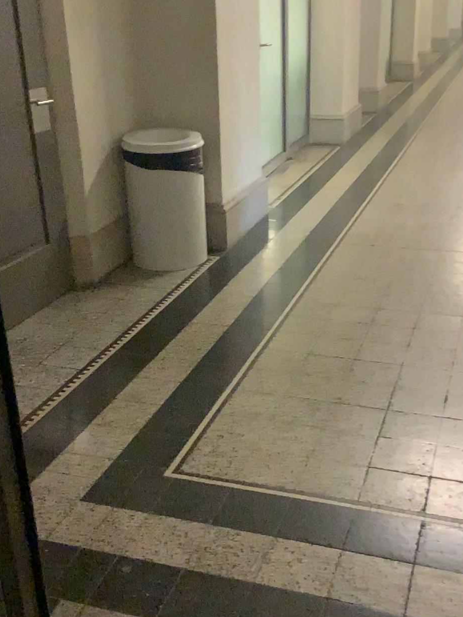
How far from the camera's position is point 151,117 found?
15.6 feet

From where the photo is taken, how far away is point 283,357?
11.3 feet

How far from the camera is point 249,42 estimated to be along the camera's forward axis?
490 centimetres

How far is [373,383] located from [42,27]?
225 cm

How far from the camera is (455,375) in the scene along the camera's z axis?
10.5 feet

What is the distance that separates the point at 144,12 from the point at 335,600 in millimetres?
3584

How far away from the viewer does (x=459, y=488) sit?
2.50 m

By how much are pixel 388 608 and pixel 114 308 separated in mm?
2373

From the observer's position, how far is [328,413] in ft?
9.74

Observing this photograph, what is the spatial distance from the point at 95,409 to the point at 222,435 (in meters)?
0.54

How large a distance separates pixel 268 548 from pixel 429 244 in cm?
296

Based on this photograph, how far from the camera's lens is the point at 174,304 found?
406 centimetres

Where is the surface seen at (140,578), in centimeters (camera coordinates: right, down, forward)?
(-25, 74, 216)

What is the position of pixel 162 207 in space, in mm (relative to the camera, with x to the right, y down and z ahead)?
(-378, -559, 4414)

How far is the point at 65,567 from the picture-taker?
223 cm

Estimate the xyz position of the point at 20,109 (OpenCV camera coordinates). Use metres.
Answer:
(-1.00, -0.94, 3.81)

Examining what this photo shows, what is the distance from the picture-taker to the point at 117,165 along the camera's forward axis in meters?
4.46

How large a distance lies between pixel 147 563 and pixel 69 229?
7.60ft
